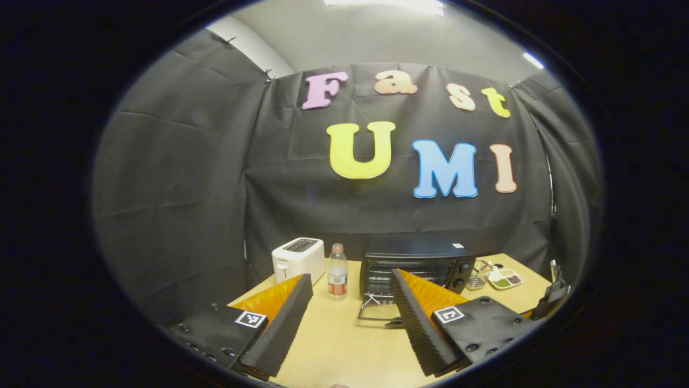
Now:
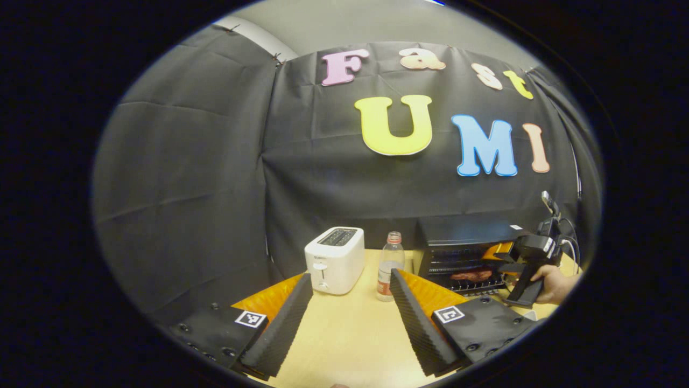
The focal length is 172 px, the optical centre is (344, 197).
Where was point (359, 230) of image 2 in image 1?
[319, 241]
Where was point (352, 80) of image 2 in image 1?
[329, 104]
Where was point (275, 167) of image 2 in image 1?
[255, 183]
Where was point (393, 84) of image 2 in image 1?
[363, 110]
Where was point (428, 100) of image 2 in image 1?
[392, 127]
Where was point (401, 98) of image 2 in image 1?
[368, 124]
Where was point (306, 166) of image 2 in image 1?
[281, 184]
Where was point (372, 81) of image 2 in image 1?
[345, 106]
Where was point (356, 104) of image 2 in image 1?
[328, 130]
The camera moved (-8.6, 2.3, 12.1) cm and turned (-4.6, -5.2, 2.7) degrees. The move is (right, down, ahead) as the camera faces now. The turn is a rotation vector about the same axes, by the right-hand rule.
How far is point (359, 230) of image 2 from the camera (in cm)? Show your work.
In image 1: (319, 241)
Lens distortion: too large to triangulate
Depth by eye ≈ 59.2 cm
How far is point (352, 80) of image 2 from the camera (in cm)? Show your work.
In image 1: (329, 104)
Lens distortion: too large to triangulate
Depth by eye ≈ 70.1 cm
